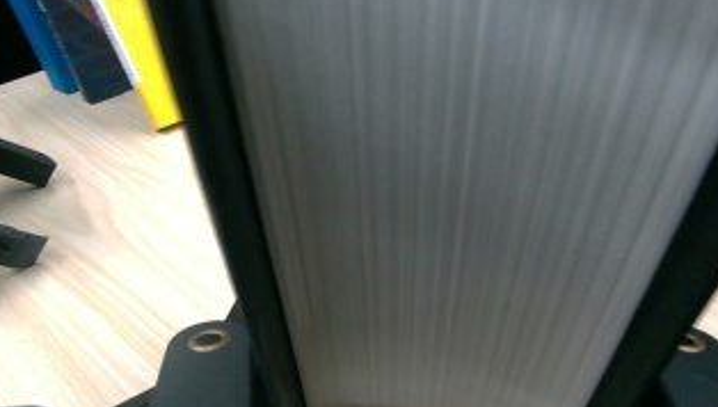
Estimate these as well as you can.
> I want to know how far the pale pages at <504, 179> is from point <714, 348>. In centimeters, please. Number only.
5.4
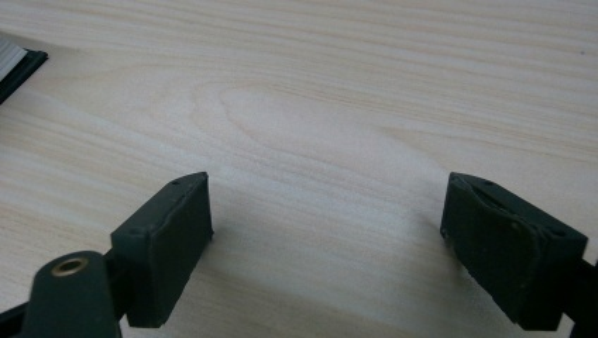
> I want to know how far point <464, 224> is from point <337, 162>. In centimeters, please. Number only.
5.0
